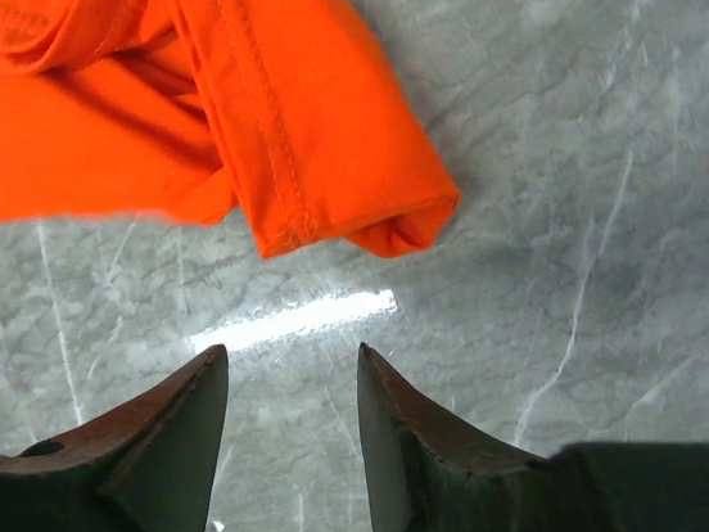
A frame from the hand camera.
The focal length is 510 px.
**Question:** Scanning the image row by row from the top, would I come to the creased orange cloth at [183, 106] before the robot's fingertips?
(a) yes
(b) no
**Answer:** a

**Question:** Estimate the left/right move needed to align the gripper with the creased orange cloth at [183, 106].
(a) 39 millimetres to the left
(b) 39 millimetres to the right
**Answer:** a

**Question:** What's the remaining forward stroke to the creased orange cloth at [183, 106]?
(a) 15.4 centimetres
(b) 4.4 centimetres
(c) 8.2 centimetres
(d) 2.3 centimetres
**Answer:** c

